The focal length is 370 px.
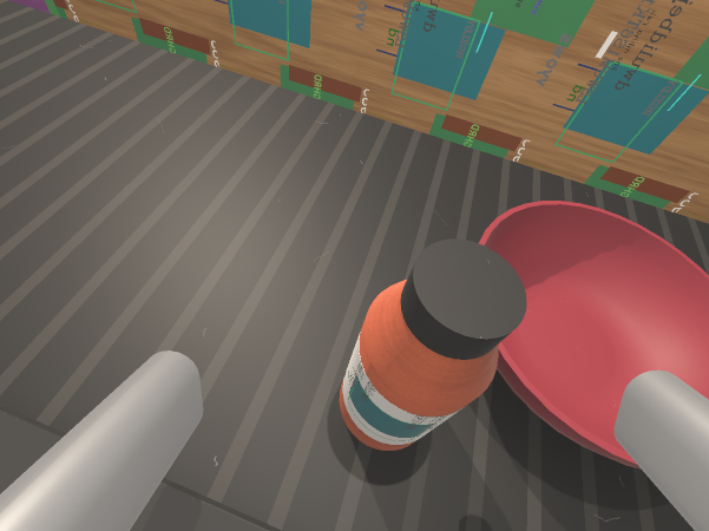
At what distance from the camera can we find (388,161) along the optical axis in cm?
28.2

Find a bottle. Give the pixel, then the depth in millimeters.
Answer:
(430, 343), 94 millimeters

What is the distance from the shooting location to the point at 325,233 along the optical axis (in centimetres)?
23.2

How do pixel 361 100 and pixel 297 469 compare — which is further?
pixel 361 100

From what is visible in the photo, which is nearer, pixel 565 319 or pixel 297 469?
pixel 297 469

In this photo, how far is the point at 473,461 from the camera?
0.167 meters

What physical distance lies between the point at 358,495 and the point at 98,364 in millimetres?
128

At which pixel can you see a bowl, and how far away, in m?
(606,319), 0.219 m

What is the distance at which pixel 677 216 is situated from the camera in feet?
0.967

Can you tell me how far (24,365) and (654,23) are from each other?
55.2cm

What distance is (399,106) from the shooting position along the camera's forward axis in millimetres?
499

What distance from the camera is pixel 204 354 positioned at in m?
0.178

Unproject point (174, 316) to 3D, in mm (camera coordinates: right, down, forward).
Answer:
(-90, 25, 186)

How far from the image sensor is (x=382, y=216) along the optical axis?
0.812 ft

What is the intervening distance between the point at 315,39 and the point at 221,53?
5.82 inches

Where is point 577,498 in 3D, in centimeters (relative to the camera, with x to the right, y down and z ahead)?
(10.0, 10.4, 16.4)

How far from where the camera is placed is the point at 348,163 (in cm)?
27.4

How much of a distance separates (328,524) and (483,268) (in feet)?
0.396
